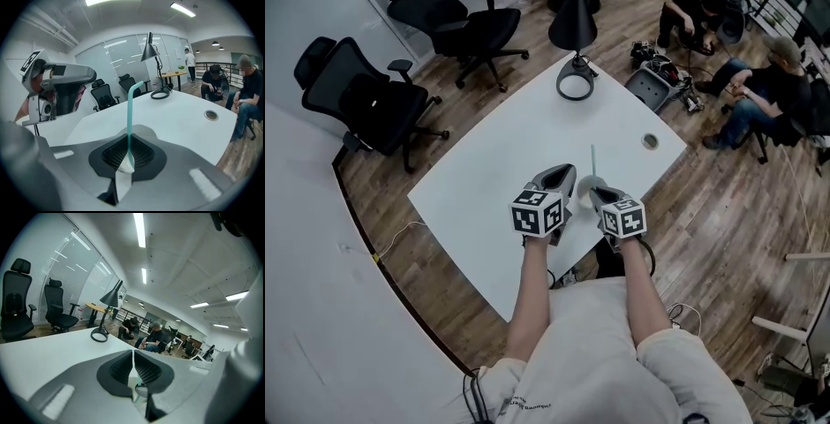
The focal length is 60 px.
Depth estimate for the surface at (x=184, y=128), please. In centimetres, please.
approx. 16.3 cm
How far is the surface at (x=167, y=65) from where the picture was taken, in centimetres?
approx. 201.1 cm
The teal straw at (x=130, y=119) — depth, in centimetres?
approx. 10.5 cm
